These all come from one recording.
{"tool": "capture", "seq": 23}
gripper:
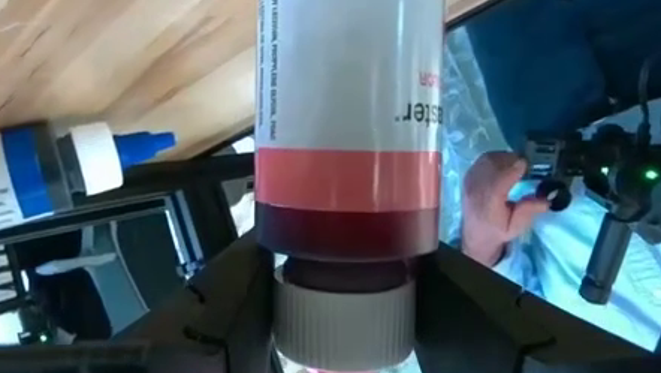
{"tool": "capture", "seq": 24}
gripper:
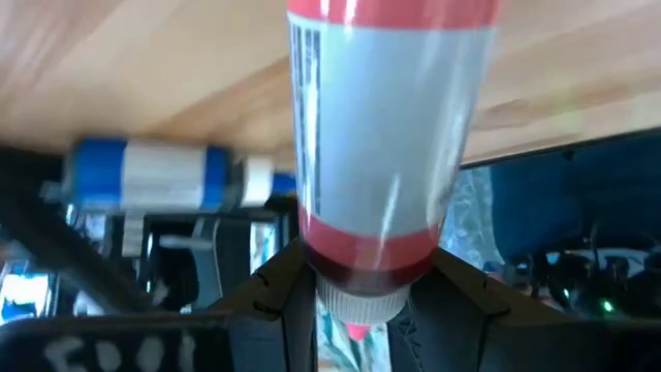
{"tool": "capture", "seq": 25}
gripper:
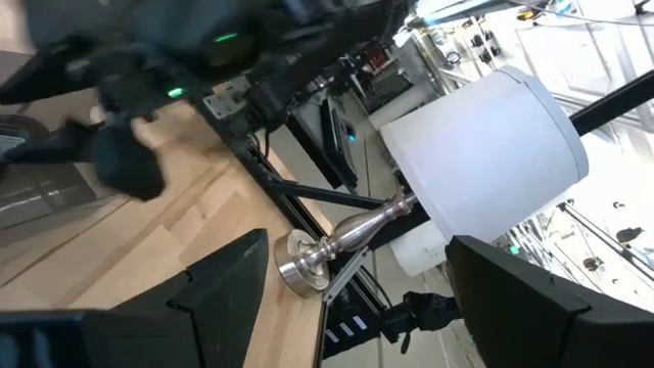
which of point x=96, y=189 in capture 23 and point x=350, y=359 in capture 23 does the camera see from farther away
point x=96, y=189 in capture 23
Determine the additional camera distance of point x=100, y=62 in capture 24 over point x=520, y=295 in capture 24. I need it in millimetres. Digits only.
42
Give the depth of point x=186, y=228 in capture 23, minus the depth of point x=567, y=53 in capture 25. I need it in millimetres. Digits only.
-3355
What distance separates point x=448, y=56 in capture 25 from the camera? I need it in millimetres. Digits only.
4432
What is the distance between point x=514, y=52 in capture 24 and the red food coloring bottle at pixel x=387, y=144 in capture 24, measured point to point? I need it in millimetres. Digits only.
91
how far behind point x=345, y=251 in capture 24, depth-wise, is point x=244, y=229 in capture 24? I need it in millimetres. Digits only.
257
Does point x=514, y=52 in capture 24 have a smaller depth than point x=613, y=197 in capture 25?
yes
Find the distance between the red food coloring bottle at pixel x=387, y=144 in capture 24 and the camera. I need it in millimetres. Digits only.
56
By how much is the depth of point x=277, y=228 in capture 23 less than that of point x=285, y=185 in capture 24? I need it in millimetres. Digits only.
117
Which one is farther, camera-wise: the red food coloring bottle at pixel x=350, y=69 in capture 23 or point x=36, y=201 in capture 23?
point x=36, y=201 in capture 23
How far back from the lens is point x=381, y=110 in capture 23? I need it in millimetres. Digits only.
81
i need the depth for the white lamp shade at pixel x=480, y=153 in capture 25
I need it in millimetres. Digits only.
429
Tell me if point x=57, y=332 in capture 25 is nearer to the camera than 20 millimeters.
no
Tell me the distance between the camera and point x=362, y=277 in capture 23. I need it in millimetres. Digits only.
86
